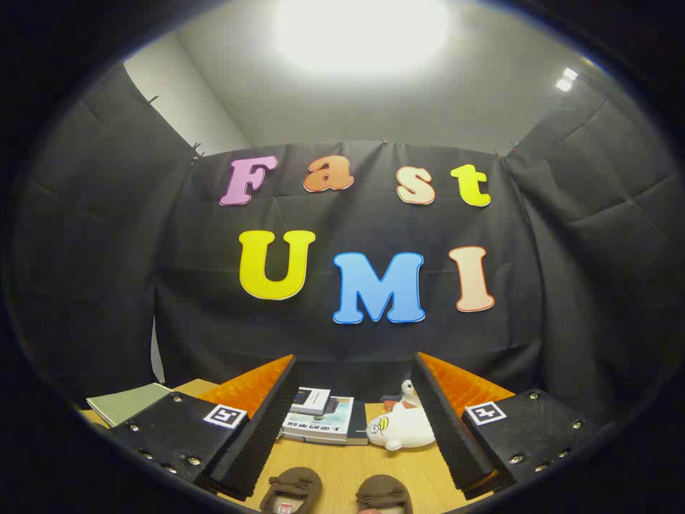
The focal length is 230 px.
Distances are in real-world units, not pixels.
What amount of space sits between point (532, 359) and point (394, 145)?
4.488 feet

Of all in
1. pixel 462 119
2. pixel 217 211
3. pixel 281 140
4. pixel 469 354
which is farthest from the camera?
pixel 281 140

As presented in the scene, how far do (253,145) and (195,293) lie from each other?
2458 millimetres

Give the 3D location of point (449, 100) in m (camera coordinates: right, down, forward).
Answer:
(0.971, -1.733, 1.563)

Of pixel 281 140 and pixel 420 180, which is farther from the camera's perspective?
pixel 281 140

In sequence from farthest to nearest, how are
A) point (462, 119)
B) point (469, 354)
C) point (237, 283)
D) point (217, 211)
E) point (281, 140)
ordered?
point (281, 140)
point (462, 119)
point (217, 211)
point (237, 283)
point (469, 354)

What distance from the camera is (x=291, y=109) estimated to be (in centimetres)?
195.3

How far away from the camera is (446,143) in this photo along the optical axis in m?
2.155

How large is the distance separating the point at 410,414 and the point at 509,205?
108.4 cm

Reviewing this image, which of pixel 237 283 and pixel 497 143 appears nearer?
pixel 237 283

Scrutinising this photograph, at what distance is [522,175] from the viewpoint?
2.825 ft

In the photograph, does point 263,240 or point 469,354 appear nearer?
point 469,354

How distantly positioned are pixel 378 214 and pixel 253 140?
240.9 cm

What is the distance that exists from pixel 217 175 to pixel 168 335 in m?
1.001

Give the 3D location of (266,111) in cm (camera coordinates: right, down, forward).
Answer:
(-84.5, -179.9, 196.6)

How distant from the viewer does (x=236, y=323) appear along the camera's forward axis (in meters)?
0.876

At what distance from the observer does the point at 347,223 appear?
0.986 meters

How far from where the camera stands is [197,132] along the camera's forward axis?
59.27 inches

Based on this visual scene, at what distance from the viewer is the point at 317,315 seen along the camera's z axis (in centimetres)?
87.8

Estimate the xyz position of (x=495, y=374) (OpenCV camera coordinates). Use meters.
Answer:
(0.598, 0.529, 0.666)

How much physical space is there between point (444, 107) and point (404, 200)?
5.600ft

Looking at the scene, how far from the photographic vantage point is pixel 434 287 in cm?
86.5

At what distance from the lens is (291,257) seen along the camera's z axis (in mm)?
951
